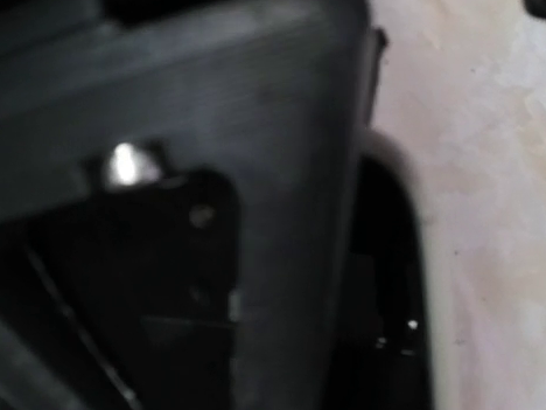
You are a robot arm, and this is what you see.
Prompt: depth of the point at (22, 40)
Response: 0.05 m

Prompt: which one is more distant the point at (74, 176) or the point at (435, 131)
Response: the point at (435, 131)

Prompt: Tell me how far into the scene the point at (449, 360) sits, measured from the camera.
Response: 0.23 m

Prompt: Looking from the camera, how much further away is the point at (531, 166) than the point at (190, 183)?
Response: 0.19 m

Prompt: How far is the point at (495, 37) away from the point at (190, 183)?
Response: 0.25 m

Prompt: Find the depth of the point at (495, 37).
Response: 0.28 m

